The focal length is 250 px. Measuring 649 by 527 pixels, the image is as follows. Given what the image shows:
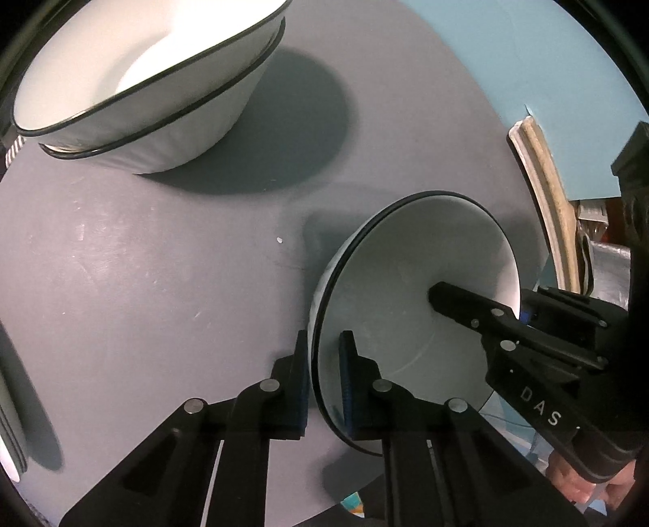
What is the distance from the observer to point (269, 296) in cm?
12.1

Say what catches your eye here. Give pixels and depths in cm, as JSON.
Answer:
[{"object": "grey round table", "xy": [142, 264], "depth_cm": 10.1}]

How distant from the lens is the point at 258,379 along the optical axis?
0.395 ft

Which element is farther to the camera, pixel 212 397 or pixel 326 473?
pixel 326 473

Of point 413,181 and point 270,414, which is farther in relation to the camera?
point 413,181

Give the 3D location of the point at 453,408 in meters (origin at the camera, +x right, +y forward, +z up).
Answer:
(0.038, 0.058, -0.040)

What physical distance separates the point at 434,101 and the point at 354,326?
18.1cm

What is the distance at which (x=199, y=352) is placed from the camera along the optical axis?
0.11m

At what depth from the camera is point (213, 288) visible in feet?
0.37

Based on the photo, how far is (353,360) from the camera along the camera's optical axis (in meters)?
0.08

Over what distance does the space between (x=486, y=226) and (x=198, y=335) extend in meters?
0.15

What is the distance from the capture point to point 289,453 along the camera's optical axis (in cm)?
12.6

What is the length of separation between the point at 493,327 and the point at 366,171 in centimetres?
10.6

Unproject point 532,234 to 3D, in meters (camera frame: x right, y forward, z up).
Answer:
(0.221, 0.193, 0.041)

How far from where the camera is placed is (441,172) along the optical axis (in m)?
0.15

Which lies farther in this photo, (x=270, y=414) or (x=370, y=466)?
(x=370, y=466)

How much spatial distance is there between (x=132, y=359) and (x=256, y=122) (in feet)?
0.48

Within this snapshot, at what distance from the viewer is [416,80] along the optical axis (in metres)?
0.14
